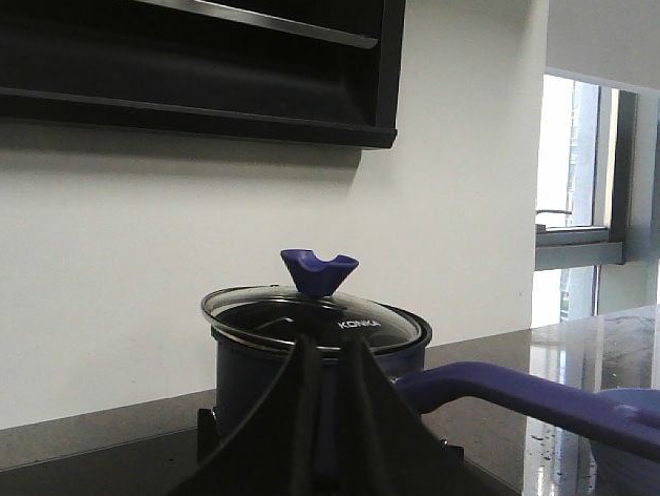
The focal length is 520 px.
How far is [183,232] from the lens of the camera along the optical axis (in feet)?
1.948

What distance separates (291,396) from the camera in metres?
0.083

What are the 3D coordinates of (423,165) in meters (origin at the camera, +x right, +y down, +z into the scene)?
(0.139, -0.122, 0.763)

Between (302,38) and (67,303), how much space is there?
386 millimetres

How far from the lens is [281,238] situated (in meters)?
0.660

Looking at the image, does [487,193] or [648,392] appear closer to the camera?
[648,392]

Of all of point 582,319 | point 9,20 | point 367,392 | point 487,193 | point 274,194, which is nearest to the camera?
point 367,392

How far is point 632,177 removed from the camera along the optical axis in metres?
1.580

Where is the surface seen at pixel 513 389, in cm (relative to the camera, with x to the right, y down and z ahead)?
(9.2, 7.1, 26.4)

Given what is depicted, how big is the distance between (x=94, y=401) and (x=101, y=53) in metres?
0.363

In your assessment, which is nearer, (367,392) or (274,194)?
(367,392)

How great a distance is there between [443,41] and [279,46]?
282 millimetres

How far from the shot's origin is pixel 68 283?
0.541m

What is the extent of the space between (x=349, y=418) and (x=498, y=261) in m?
0.833

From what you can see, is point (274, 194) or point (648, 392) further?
point (274, 194)

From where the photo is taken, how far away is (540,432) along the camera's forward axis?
21.71 inches

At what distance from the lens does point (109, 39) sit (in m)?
0.500

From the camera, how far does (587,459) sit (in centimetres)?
50.0

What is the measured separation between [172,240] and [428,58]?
17.47 inches

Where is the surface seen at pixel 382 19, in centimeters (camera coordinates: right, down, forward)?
(6.2, -27.0, 60.5)

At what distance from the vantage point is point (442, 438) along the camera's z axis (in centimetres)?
53.7

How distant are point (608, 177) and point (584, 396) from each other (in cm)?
154.5

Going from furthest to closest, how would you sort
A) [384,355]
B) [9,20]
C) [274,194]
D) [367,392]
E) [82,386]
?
[274,194] → [82,386] → [9,20] → [384,355] → [367,392]
